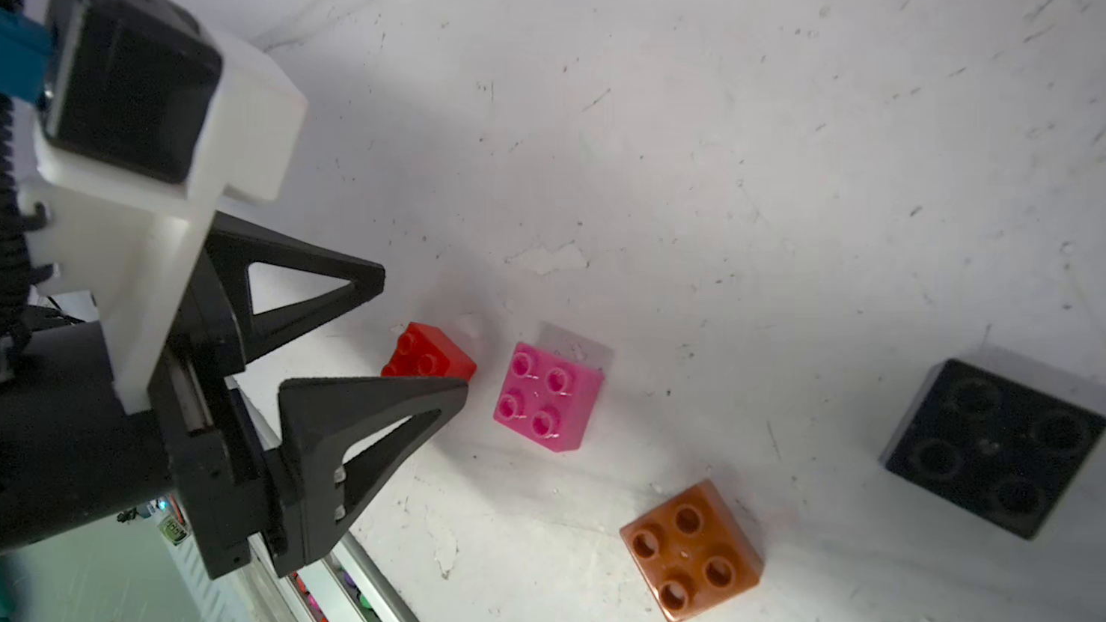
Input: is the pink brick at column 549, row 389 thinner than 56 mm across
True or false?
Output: true
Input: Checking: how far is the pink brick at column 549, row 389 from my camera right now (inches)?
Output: 7.3 in
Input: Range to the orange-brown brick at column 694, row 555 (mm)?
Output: 159 mm
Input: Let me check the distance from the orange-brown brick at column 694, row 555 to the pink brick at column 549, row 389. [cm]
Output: 7.0 cm
